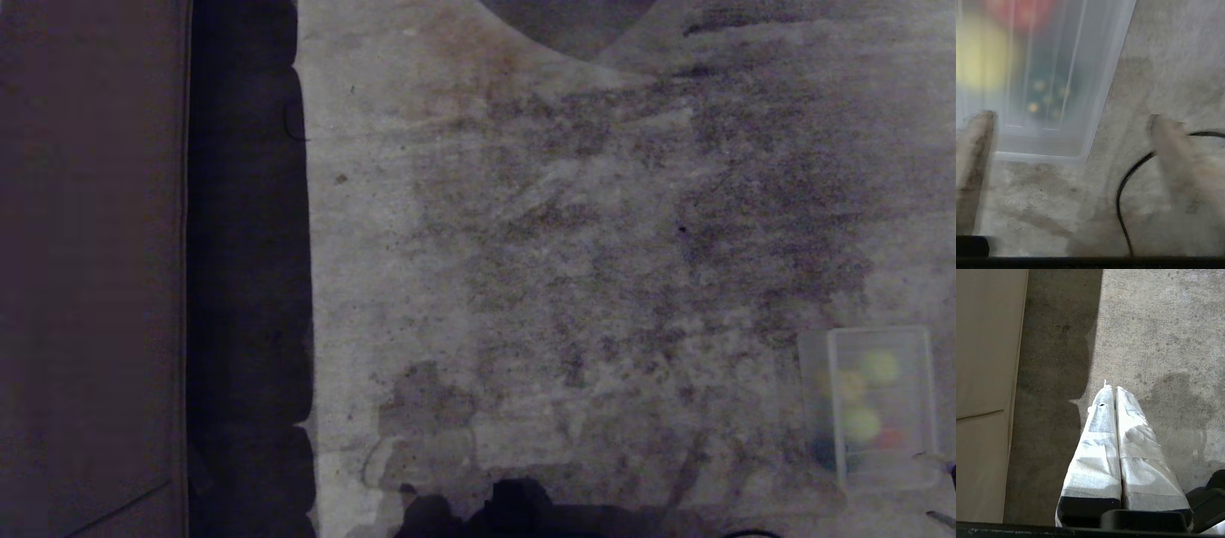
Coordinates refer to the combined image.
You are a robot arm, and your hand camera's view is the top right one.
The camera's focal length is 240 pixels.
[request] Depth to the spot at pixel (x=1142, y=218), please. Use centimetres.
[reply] 43cm
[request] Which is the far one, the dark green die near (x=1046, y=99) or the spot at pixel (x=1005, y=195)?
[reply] the spot at pixel (x=1005, y=195)
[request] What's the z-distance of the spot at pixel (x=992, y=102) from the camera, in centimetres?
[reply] 26cm
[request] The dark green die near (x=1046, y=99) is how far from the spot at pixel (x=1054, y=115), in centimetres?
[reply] 2cm
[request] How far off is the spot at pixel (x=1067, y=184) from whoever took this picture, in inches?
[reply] 14in
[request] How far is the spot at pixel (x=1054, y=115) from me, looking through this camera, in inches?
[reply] 11in
